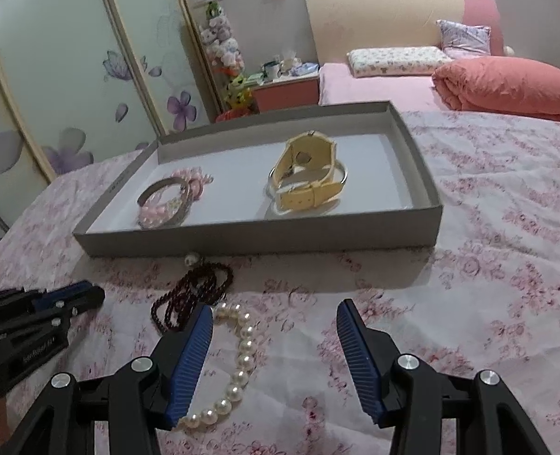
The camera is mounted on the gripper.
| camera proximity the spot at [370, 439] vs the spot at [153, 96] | The spot at [370, 439] |
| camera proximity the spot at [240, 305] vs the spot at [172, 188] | The spot at [240, 305] |
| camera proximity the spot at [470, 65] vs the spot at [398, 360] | The spot at [398, 360] |
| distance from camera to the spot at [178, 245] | 214 millimeters |
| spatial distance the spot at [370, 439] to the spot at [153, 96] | 1718 millimeters |
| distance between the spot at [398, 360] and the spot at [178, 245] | 182 millimeters |
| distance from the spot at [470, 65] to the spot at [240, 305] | 1235 millimeters |
